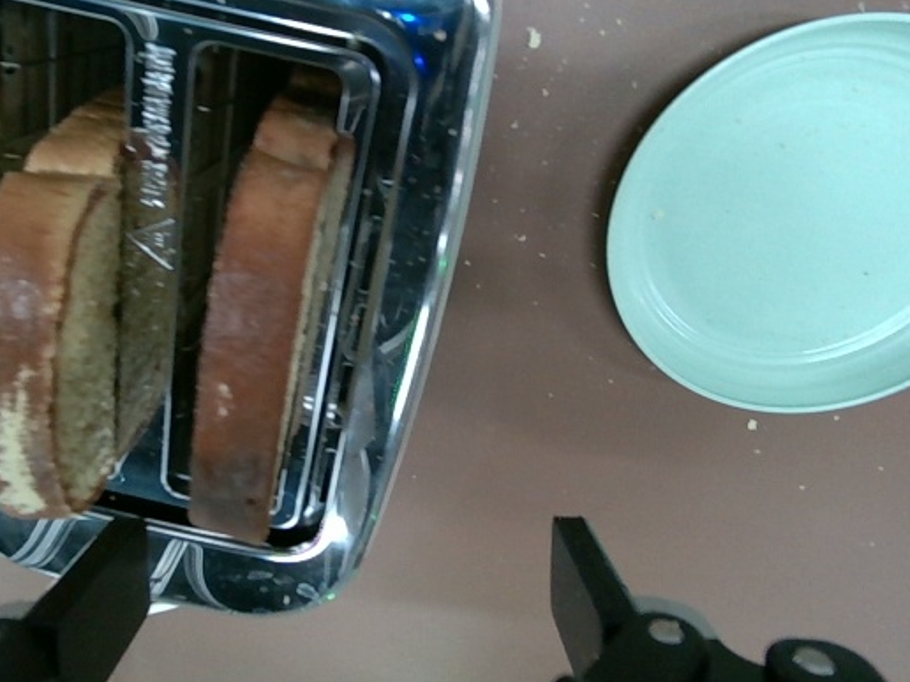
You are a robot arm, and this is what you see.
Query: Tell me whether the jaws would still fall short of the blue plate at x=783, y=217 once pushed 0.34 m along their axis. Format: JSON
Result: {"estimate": false}
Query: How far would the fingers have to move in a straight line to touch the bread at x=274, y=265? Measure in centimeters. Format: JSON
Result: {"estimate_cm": 7}
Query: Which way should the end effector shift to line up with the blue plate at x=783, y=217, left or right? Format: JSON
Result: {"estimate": "right"}
